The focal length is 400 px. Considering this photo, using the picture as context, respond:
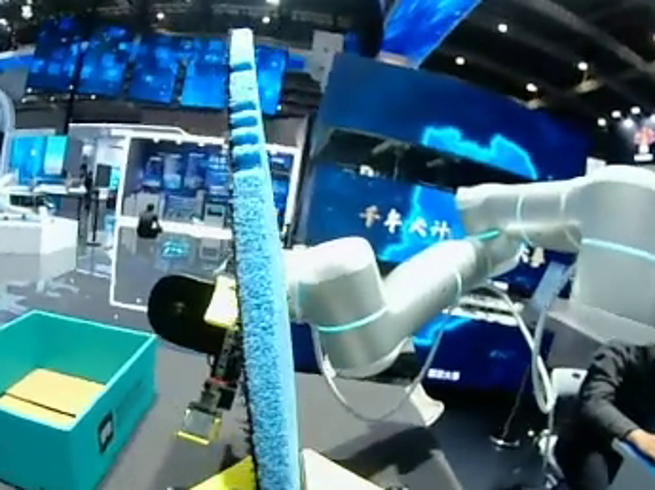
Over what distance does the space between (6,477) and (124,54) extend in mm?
6990

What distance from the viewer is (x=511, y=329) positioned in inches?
103.80

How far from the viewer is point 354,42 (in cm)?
573.4

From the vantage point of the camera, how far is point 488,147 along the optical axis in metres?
2.608

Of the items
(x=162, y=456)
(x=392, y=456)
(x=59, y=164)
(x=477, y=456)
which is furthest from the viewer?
(x=59, y=164)

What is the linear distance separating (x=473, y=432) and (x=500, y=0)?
4.910 meters

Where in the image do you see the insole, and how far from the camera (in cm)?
(266, 424), 6.4 cm

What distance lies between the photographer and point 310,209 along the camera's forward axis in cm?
275.2

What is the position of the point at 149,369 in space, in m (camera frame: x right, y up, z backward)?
(-0.338, -0.227, -0.681)

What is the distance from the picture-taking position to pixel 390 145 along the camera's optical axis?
267.9 cm

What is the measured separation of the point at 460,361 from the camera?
2636mm

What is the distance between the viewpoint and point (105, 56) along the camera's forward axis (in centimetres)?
553.6

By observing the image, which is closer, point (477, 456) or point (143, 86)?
point (477, 456)

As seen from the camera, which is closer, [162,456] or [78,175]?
[162,456]

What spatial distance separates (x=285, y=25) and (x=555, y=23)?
13.276 feet

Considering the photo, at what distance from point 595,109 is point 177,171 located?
6.961 metres

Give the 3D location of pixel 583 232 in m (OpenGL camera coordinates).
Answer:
(0.301, 0.026, -0.405)

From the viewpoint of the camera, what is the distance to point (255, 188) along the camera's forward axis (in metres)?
0.073
